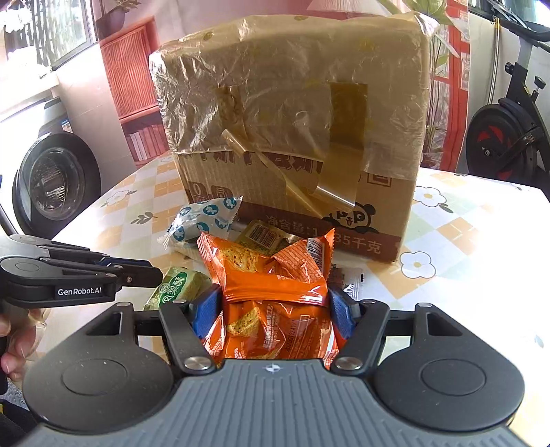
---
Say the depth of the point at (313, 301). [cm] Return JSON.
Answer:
{"answer_cm": 12.0}
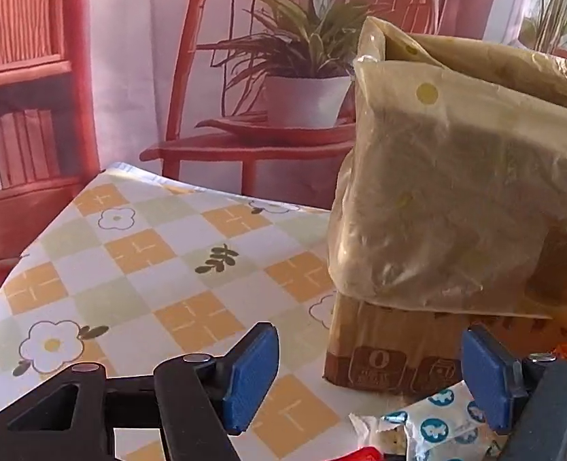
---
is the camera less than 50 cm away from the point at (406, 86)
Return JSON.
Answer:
{"answer": true}
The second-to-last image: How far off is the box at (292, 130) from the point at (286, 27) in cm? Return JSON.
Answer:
{"answer_cm": 8.7}
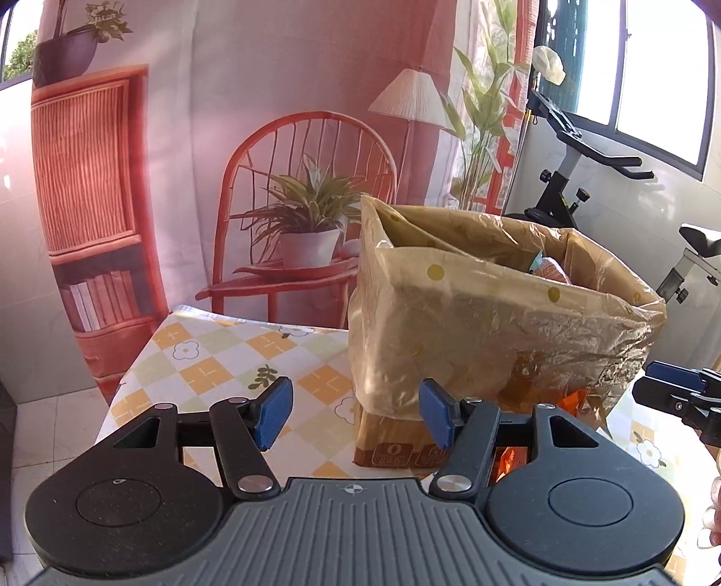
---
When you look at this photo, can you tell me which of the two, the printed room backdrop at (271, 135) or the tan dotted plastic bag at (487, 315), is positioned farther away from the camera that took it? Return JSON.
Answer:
{"answer": "printed room backdrop"}
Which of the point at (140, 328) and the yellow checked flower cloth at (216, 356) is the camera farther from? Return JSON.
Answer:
{"answer": "point at (140, 328)"}
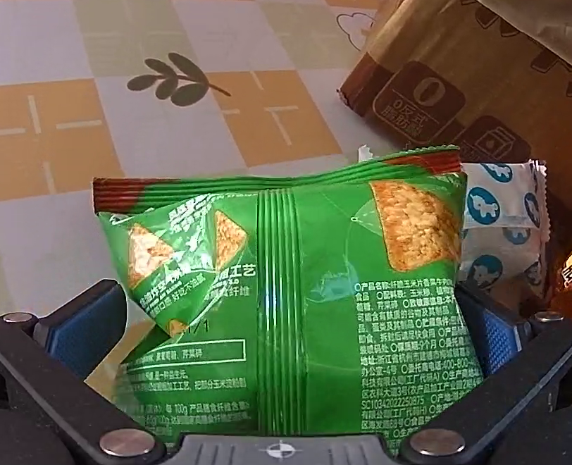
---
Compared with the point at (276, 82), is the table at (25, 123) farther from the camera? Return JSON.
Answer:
{"answer": false}
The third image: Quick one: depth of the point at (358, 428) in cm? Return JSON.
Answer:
{"answer_cm": 31.2}
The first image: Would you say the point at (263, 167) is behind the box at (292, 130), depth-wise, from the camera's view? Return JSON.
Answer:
{"answer": true}
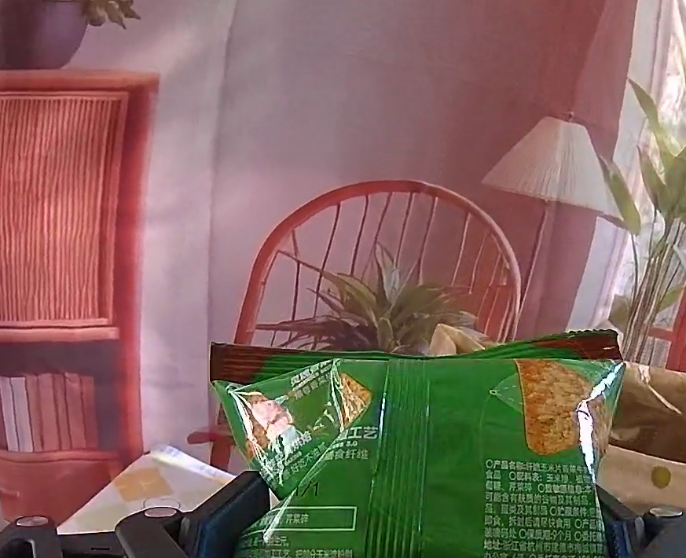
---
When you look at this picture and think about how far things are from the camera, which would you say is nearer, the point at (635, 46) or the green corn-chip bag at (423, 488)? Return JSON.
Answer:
{"answer": "green corn-chip bag at (423, 488)"}
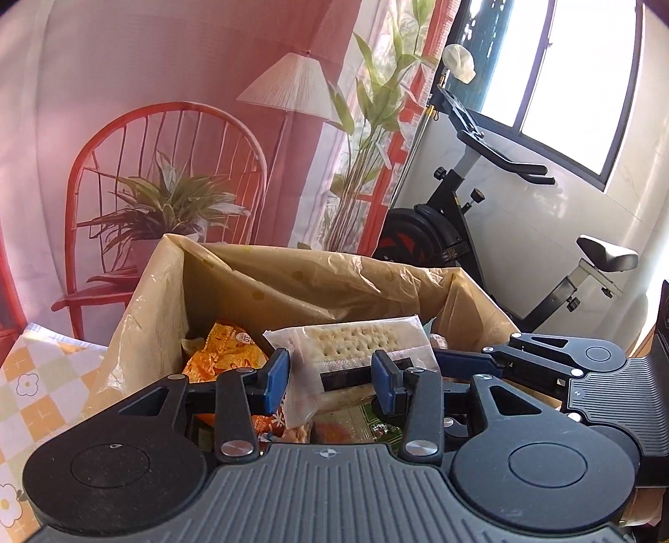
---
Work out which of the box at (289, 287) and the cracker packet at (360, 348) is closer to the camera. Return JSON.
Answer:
{"answer": "cracker packet"}
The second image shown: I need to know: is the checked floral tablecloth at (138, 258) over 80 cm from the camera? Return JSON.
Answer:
{"answer": false}
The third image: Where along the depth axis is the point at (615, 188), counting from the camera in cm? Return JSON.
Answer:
{"answer_cm": 103.8}
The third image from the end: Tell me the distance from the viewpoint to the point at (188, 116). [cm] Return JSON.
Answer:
{"answer_cm": 22.7}
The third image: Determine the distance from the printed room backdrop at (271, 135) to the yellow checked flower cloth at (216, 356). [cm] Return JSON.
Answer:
{"answer_cm": 38.4}
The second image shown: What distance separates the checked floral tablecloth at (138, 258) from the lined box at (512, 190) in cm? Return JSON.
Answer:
{"answer_cm": 33.9}
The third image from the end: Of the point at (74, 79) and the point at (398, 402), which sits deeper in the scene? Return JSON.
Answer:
{"answer": "point at (74, 79)"}
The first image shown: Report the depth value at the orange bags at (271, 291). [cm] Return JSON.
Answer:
{"answer_cm": 12.3}
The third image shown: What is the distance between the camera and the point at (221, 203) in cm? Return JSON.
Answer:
{"answer_cm": 54.9}
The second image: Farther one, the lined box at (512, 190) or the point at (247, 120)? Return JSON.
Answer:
{"answer": "point at (247, 120)"}
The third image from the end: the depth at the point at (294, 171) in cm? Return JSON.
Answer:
{"answer_cm": 23.9}
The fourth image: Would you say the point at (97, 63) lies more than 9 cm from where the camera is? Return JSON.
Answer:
{"answer": true}
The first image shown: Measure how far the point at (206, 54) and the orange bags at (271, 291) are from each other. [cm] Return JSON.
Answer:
{"answer_cm": 20.9}
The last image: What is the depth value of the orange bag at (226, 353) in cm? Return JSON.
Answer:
{"answer_cm": 24.3}
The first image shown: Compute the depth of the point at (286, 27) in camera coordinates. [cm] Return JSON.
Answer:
{"answer_cm": 14.5}
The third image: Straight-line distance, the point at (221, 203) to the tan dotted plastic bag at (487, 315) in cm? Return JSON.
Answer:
{"answer_cm": 50.4}
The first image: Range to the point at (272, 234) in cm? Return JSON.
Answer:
{"answer_cm": 28.5}
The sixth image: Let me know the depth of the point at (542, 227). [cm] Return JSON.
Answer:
{"answer_cm": 104.3}
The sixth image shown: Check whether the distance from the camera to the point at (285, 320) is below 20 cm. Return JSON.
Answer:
{"answer": false}
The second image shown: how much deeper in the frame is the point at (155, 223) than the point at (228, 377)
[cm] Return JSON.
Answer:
{"answer_cm": 40.8}
